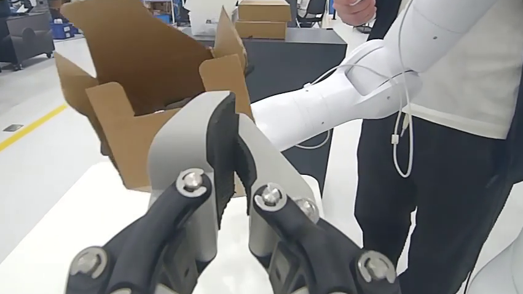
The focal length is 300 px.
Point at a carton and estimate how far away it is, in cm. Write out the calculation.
Location: (261, 18)
Opposite edges: (237, 17), (290, 19)
Span in the image = √((290 − 237)² + (19 − 17)²) = 53 px
Actual span ≈ 21.3 cm
Distance from the camera = focal length × actual span ÷ span in the image = 300 × 21.3 ÷ 53 = 120.6 cm
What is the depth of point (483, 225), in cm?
65.1
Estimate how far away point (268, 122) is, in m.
0.47
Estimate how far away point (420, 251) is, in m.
0.78
